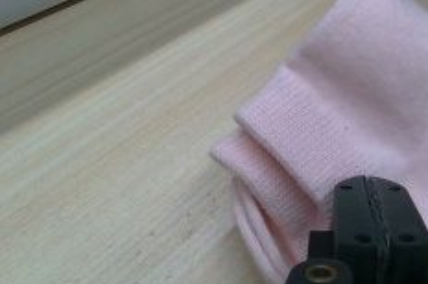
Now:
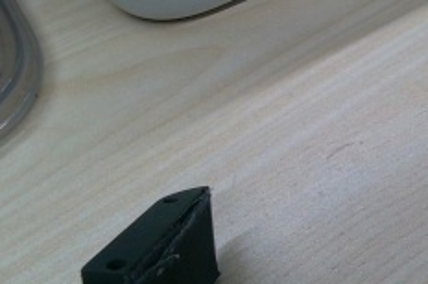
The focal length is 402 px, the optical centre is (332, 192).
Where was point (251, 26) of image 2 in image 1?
out of view
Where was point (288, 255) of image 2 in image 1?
out of view
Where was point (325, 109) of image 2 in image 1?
out of view
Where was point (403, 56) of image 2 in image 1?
out of view
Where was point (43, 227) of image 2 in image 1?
out of view
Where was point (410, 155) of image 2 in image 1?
out of view
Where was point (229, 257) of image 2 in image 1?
out of view
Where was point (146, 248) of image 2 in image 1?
on the gripper
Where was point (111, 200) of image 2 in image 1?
out of view
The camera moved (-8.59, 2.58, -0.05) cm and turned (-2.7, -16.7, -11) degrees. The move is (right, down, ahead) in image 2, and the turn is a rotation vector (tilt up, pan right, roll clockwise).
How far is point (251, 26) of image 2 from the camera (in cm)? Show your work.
Match in image 1: out of view, so can't triangulate
Estimated depth ≈ 14.6 cm
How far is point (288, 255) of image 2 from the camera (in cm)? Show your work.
Match in image 1: out of view, so can't triangulate
Estimated depth ≈ 10.5 cm
